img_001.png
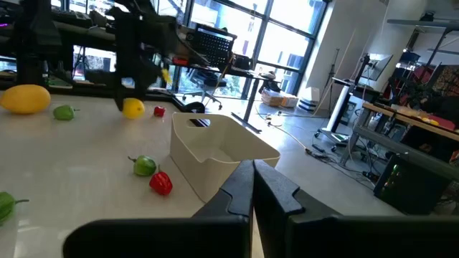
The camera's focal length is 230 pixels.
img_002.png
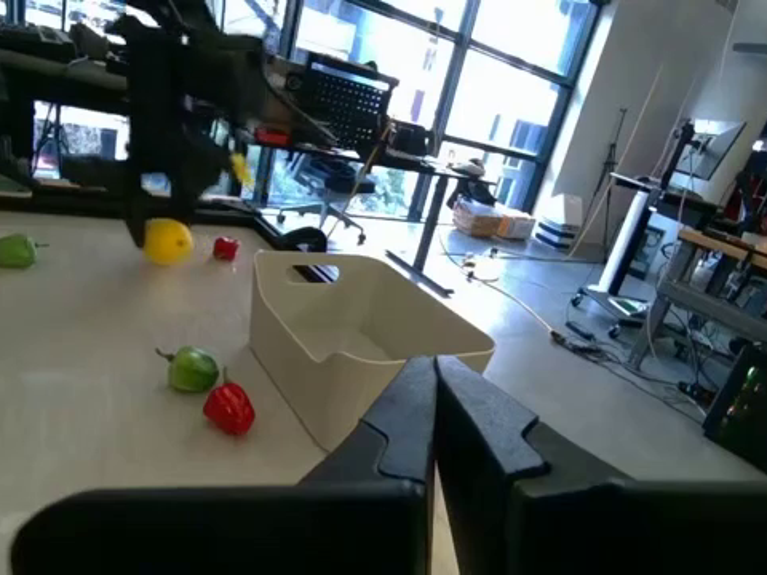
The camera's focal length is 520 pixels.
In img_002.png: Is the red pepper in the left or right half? left
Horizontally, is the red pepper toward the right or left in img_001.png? left
